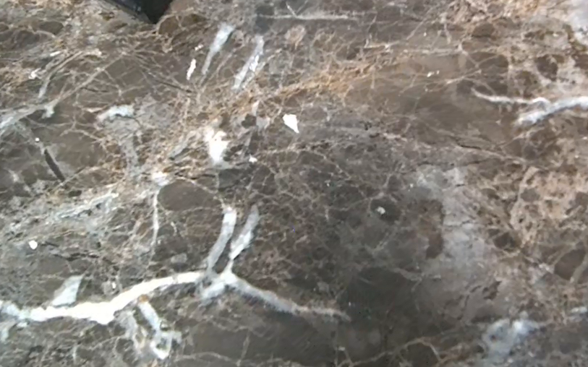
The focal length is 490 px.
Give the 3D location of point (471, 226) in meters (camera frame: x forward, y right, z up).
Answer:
(0.168, 0.062, -0.014)

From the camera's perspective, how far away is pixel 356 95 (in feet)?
0.618

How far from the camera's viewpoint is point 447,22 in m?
0.189

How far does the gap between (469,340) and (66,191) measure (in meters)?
0.161

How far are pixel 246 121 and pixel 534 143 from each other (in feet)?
0.355

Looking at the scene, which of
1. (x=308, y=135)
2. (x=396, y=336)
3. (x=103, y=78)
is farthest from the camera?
(x=103, y=78)

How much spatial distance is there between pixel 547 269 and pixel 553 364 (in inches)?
1.08

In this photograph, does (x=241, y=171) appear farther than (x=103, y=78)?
No

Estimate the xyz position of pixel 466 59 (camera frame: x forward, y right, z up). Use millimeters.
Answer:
(183, 67, 45)

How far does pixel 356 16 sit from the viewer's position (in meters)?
0.197

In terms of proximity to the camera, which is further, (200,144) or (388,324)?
(200,144)

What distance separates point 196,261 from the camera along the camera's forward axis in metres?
0.184

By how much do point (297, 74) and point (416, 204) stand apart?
0.221 ft

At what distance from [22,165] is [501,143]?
0.191 meters

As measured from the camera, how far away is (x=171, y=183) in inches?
7.64

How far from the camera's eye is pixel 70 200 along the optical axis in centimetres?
20.0

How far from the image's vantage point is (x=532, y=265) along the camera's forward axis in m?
0.161

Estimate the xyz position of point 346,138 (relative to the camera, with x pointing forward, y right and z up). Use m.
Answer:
(0.185, 0.020, 0.016)

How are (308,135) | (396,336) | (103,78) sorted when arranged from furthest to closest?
(103,78), (308,135), (396,336)

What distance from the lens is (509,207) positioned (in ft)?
0.548

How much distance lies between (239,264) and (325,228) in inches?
1.32

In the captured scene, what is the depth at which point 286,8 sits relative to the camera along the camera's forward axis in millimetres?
204

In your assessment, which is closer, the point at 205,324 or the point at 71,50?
the point at 205,324
